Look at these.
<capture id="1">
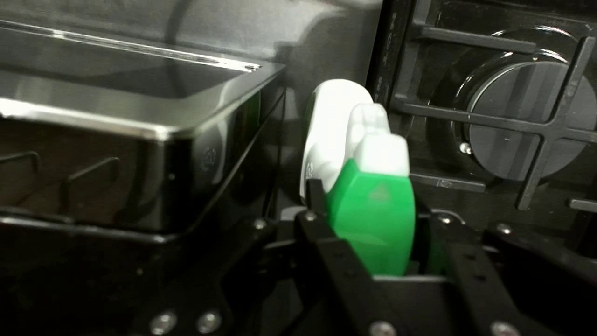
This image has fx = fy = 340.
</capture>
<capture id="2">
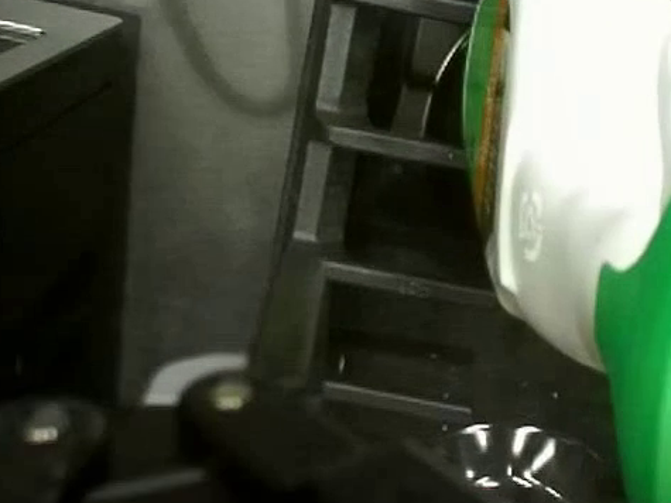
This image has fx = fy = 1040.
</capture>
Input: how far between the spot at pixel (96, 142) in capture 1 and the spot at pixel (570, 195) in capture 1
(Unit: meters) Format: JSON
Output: {"result_m": 0.457}
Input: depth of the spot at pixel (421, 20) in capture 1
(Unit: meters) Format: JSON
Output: {"result_m": 0.275}
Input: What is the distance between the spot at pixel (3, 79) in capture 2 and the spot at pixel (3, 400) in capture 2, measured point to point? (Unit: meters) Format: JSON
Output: {"result_m": 0.136}
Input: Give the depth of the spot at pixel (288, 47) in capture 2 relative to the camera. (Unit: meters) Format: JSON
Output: {"result_m": 0.519}
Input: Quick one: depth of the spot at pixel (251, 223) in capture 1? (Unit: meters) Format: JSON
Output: {"result_m": 0.118}
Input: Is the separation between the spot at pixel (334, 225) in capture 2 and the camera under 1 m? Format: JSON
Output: {"result": true}
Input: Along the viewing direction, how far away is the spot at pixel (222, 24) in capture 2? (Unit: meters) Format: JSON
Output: {"result_m": 0.518}
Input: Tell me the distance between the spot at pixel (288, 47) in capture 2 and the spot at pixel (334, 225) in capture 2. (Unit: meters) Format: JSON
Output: {"result_m": 0.111}
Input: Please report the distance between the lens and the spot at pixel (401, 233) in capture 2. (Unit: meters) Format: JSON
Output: {"result_m": 0.504}
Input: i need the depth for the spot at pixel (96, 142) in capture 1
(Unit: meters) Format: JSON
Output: {"result_m": 0.083}
